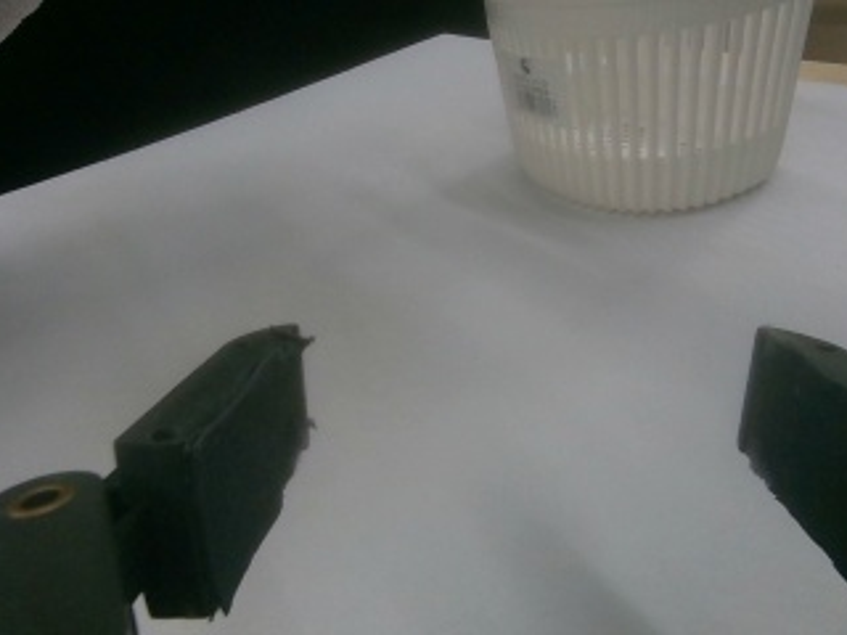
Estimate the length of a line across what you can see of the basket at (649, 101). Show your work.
True size ≈ 13.2 cm
Edge pixels: (506, 107), (790, 107)
Size in the image = 790 − 506 = 284 px
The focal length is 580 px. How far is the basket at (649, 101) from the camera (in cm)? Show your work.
Depth = focal length × true size / size in the image = 580 × 13.2 / 284 = 27.0 cm
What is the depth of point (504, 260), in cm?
27.1
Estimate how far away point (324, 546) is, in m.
0.172
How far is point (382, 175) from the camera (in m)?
0.364
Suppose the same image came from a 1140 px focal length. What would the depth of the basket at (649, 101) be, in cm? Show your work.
Depth = focal length × true size / size in the image = 1140 × 13.2 / 284 = 53.0 cm
